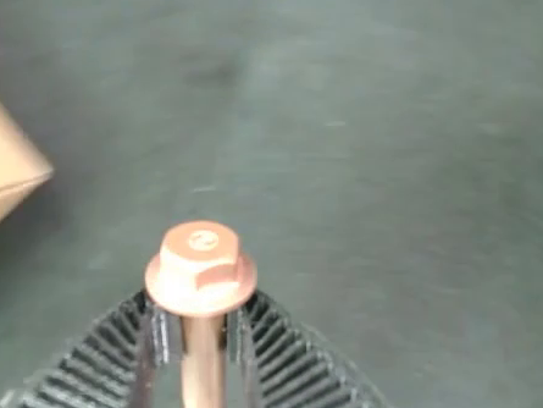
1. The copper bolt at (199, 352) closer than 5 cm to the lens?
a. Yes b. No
b
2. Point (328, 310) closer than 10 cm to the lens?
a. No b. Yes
a
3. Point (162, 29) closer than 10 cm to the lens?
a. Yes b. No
b
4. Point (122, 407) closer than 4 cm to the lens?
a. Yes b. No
b
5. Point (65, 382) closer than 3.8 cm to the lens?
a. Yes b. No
b
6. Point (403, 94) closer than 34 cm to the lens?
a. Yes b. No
a
